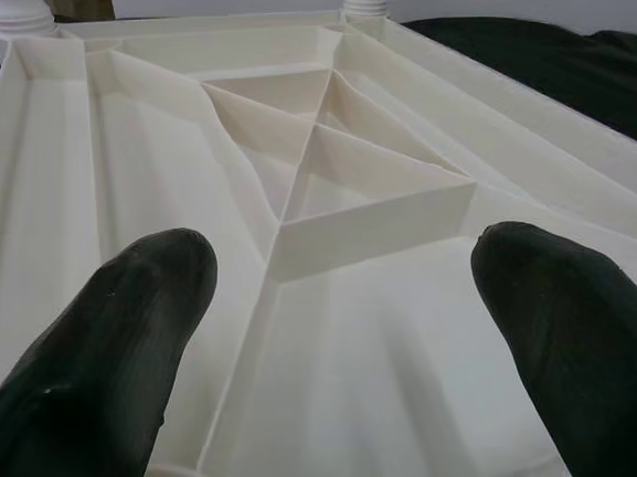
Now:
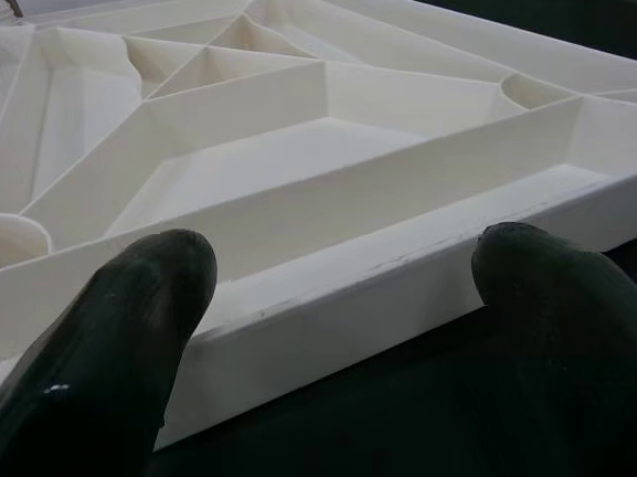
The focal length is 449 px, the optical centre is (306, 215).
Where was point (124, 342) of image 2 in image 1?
on the gripper
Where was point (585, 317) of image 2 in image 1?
on the gripper
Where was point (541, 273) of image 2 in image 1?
on the gripper
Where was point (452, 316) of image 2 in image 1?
out of view
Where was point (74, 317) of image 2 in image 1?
on the gripper
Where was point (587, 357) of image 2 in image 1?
on the gripper
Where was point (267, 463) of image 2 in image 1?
out of view
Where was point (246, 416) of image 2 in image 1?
out of view
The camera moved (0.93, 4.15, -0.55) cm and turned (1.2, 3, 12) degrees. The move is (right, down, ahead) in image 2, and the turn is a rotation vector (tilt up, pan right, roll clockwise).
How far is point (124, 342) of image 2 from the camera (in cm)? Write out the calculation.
Same point in image 1: it moves with the camera, so can't triangulate
Depth ~ 6.1 cm
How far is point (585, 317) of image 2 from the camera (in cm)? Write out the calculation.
Same point in image 1: it moves with the camera, so can't triangulate
Depth ~ 6.7 cm
